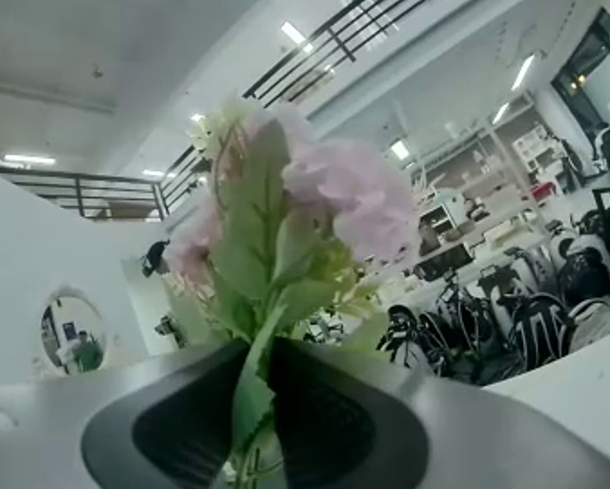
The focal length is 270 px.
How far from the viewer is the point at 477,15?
6.269ft

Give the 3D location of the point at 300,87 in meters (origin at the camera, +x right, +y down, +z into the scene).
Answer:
(-0.021, -2.070, 3.239)

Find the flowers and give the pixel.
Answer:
(311,202)

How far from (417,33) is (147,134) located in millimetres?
5165

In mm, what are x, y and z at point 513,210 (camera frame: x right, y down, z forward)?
(1898, -251, 2196)

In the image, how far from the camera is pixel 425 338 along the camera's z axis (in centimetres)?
191.1

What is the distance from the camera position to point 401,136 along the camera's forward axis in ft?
13.698

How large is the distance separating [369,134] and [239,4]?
9.232 ft

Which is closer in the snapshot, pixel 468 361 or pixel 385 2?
pixel 468 361

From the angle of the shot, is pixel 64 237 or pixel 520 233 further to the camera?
pixel 520 233

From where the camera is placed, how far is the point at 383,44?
2.300 metres

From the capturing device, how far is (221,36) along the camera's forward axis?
133.68 inches

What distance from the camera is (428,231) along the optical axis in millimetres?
2554

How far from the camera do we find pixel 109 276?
1.824m

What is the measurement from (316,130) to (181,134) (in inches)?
193.48

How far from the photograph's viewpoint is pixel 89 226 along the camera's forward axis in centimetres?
183.4

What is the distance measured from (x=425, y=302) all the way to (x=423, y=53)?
243.6 centimetres
